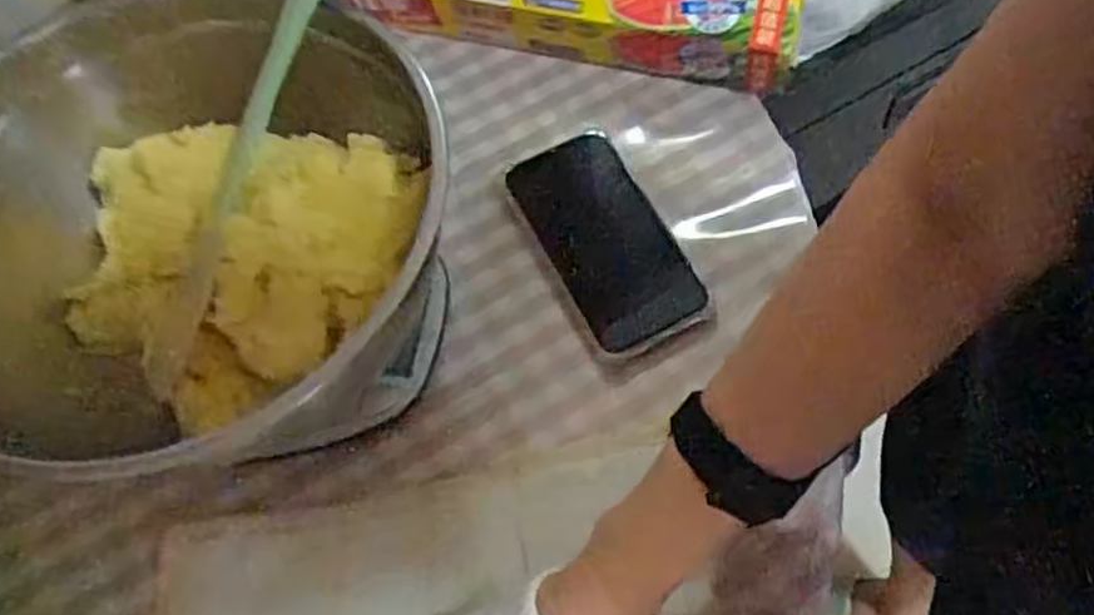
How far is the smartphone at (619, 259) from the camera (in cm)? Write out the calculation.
Edge pixels: (552, 146), (664, 341)
Physical span across the line of sight ~ 14.1 cm
Span in the image = sqrt((664 - 552)**2 + (341 - 146)**2) = 225 px
Focal length ~ 900 px
Distance = focal length * physical span / span in the image = 900 * 14.1 / 225 = 56.4 cm
